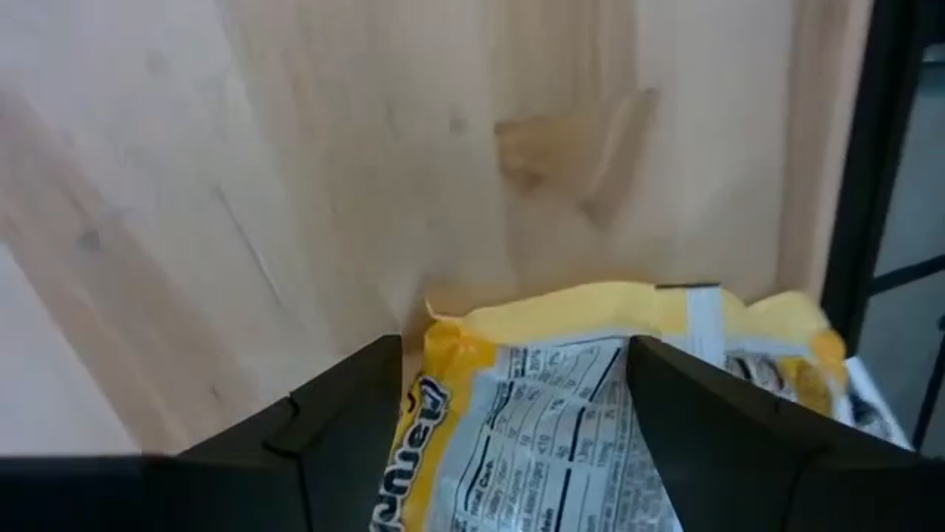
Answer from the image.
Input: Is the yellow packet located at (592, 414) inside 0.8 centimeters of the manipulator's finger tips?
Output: no
